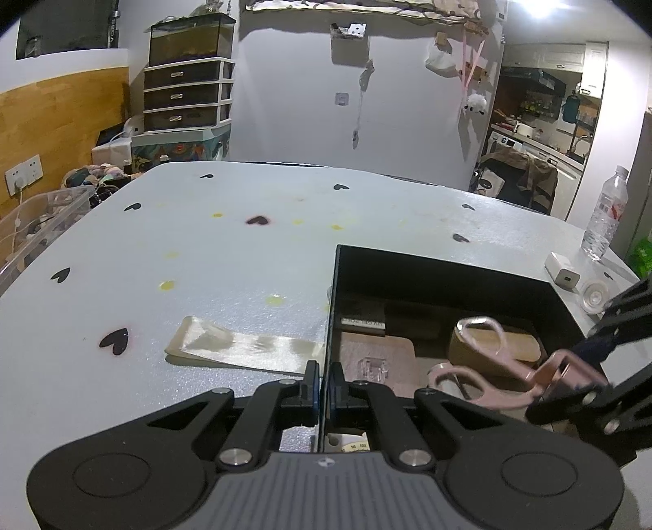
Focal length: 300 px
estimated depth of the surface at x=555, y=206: 176.8cm
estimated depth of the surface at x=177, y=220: 37.1cm
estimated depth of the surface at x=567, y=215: 164.9cm
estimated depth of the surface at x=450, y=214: 48.5cm
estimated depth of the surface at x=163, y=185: 47.3cm
